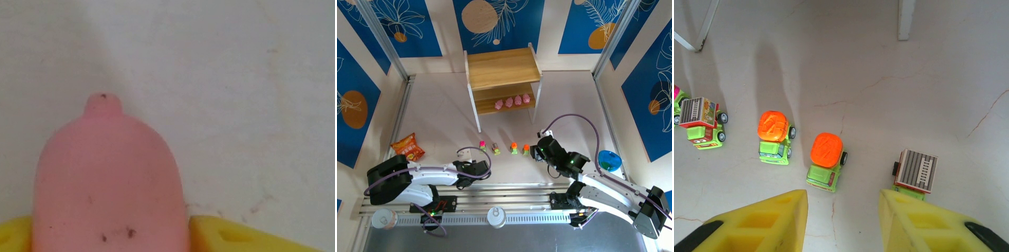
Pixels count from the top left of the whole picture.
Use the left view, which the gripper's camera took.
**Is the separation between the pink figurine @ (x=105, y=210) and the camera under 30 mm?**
no

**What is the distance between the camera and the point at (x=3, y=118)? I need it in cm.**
The camera is 9.8 cm from the point at (x=3, y=118).

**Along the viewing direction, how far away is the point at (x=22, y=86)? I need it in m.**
The camera is 0.099 m from the point at (x=22, y=86).

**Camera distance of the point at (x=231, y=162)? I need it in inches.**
Depth: 4.1 in.

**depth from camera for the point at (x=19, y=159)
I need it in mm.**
Close to 97 mm.

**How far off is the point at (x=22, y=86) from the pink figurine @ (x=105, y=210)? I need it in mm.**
~42 mm

